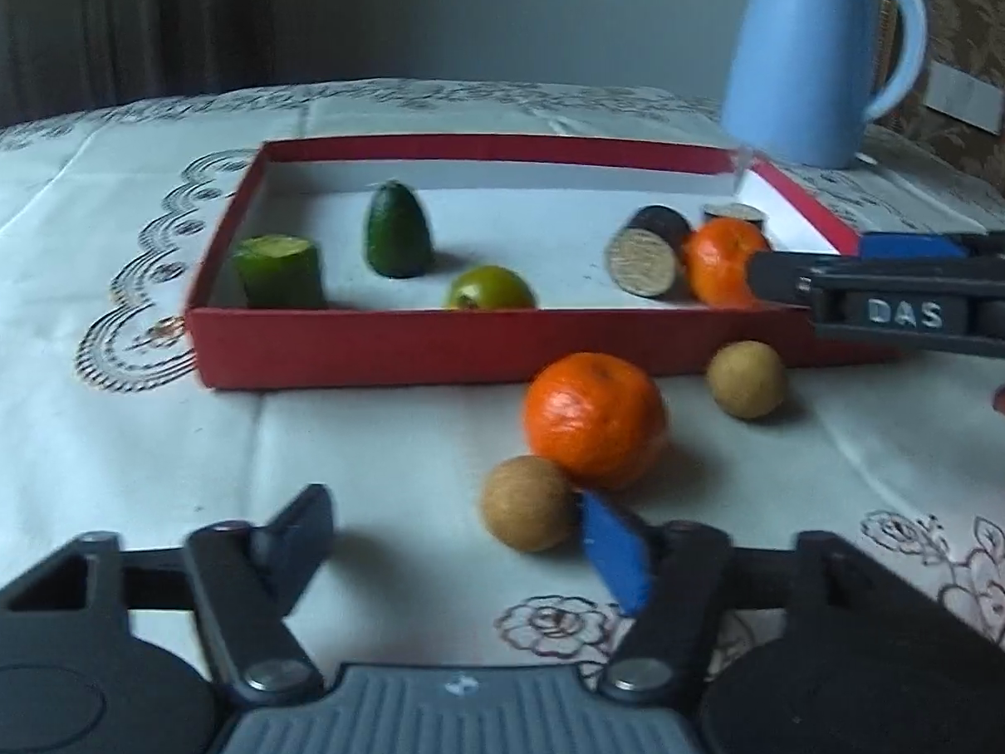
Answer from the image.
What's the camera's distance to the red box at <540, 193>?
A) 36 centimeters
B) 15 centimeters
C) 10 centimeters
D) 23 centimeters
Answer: A
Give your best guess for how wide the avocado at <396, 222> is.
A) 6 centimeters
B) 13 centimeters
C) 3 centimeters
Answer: C
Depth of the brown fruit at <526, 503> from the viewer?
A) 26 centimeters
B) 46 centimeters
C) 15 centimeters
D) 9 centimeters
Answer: C
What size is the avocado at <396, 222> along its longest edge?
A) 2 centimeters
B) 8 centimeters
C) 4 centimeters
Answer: C
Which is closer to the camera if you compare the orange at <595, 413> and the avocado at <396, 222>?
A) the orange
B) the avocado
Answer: A
